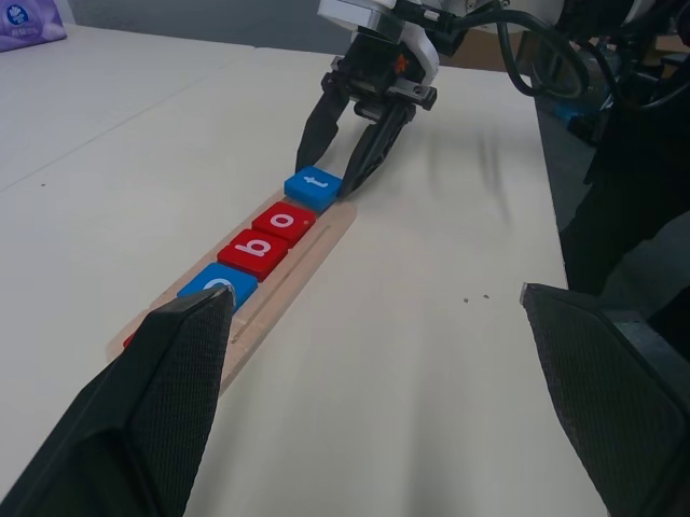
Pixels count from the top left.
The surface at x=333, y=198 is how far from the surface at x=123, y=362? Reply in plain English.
About 23.8 cm.
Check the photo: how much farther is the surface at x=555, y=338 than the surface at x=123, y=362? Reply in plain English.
The gap is 2.3 cm.
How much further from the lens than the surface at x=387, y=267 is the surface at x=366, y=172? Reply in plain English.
Estimated 4.4 cm.
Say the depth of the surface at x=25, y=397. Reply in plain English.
Its depth is about 17.5 cm.
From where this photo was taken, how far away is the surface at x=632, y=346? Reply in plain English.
6.7 cm, roughly.
